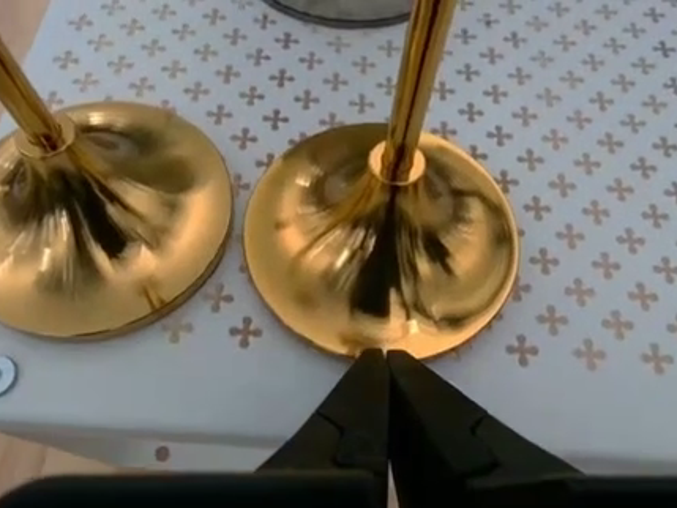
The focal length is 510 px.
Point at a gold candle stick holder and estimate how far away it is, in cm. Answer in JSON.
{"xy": [384, 231], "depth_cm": 10.9}
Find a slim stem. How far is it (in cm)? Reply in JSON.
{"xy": [428, 29], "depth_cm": 7.3}
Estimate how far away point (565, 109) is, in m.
0.15
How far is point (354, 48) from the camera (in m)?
0.16
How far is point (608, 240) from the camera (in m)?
0.13
